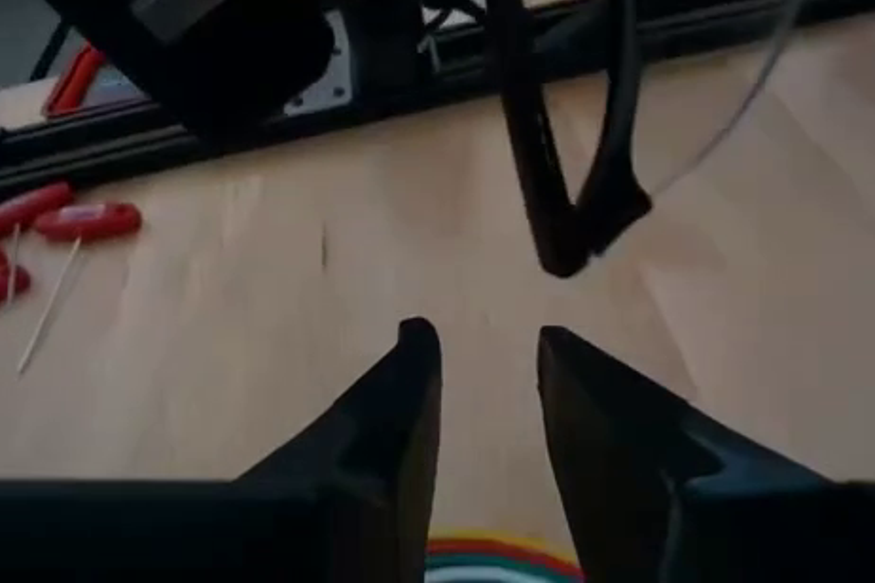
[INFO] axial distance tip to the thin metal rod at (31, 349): 22 cm
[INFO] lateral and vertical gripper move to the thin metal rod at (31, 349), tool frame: 25 cm to the left and 13 cm down
